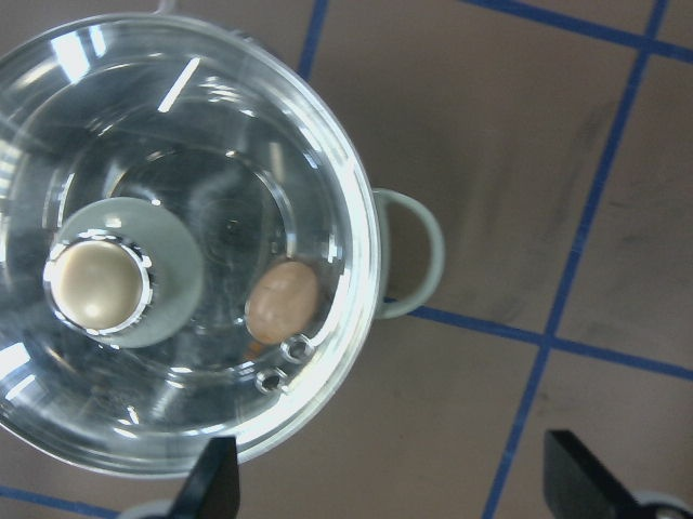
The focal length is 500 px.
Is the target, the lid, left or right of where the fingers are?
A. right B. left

B.

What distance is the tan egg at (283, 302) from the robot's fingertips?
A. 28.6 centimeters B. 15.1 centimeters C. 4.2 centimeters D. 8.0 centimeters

B.

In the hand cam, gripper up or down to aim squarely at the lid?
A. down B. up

B.

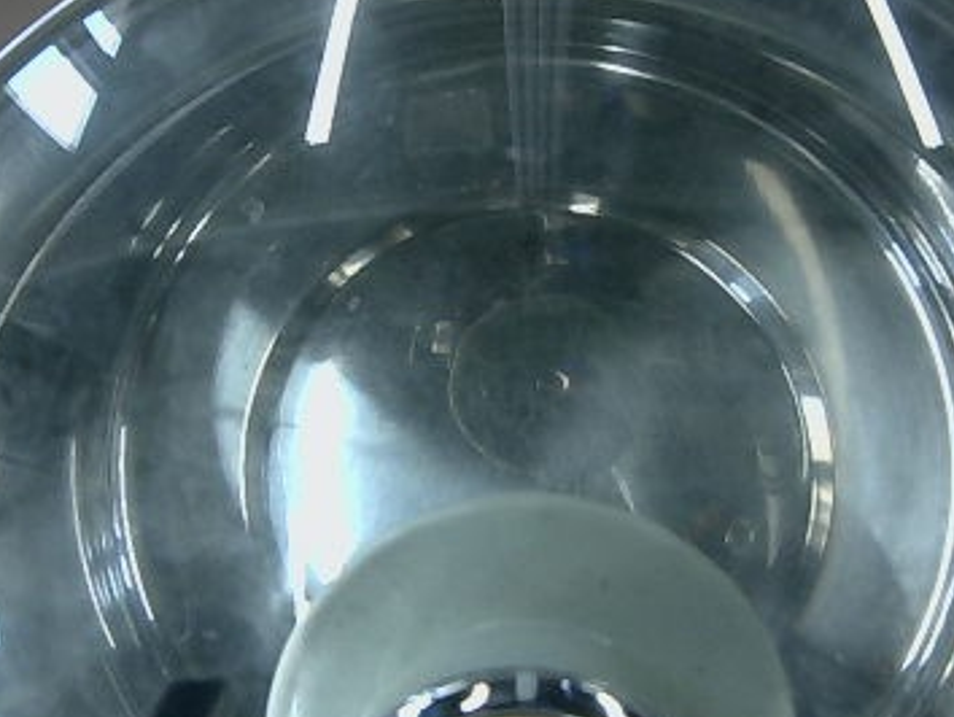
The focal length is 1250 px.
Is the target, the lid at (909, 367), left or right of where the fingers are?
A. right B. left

A.

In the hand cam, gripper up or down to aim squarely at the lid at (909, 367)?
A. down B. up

B.

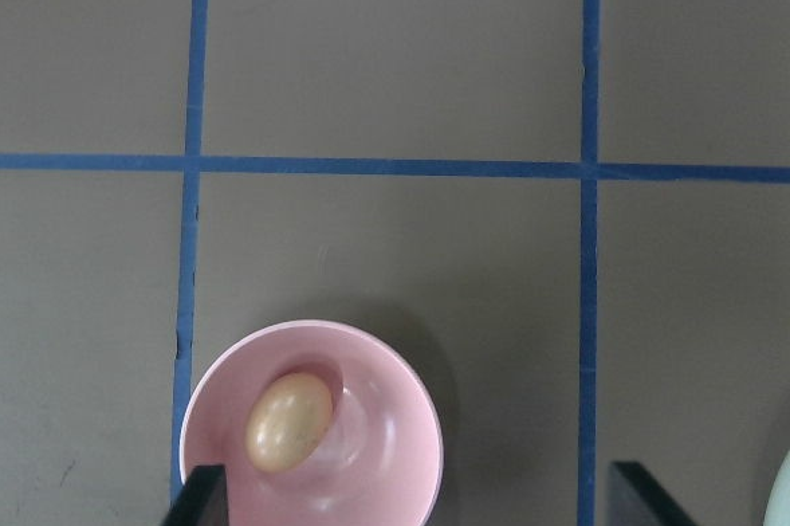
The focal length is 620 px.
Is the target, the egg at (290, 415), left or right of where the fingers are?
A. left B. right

A.

